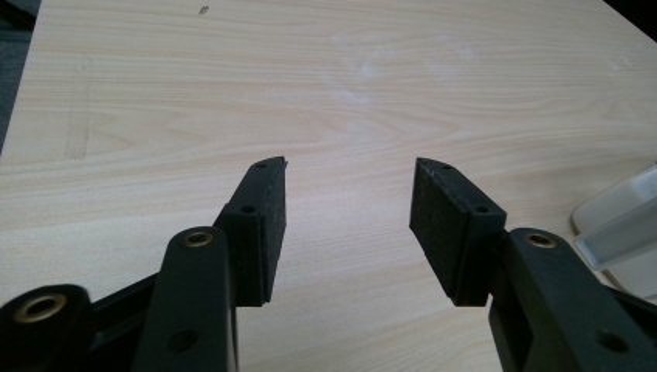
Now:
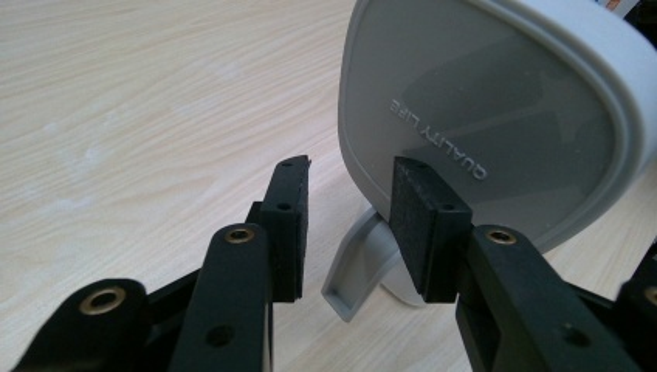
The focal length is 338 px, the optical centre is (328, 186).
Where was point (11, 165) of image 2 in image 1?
[311, 53]
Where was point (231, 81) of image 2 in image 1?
[469, 62]
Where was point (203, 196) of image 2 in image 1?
[452, 135]
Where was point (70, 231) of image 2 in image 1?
[354, 116]
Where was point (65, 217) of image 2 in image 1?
[350, 105]
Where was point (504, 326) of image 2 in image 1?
on the gripper
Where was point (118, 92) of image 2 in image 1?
[383, 34]
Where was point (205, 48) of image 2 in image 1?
[447, 30]
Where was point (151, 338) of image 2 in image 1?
on the gripper
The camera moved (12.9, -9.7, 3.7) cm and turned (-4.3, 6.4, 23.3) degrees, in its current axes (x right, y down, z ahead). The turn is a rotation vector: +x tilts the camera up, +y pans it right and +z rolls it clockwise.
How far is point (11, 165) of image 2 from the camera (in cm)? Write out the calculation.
Same point in image 1: (311, 53)
Lens distortion: small
With the camera's turn undone = (311, 53) rotated by (4.3, -6.4, -23.3) degrees = (213, 47)
Parallax in x = 213 - 11 = 202 px
Pixels from centre = 213 - 328 = -115 px
Depth = (focal length * move right - pixels from centre * move ahead) / parallax = (338 * 12.9 - (-115) * 3.7) / 202 = (4360.2 - (-425.5)) / 202 = 4785.7 / 202 = 23.7 cm
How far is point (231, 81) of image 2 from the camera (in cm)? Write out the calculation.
Same point in image 1: (469, 62)
Lens distortion: small
With the camera's turn undone = (469, 62) rotated by (4.3, -6.4, -23.3) degrees = (367, -2)
Parallax in x = 367 - 231 = 136 px
Pixels from centre = 367 - 328 = 39 px
Depth = (focal length * move right - pixels from centre * move ahead) / parallax = (338 * 12.9 - 39 * 3.7) / 136 = (4360.2 - 144.3) / 136 = 4215.9 / 136 = 31.0 cm
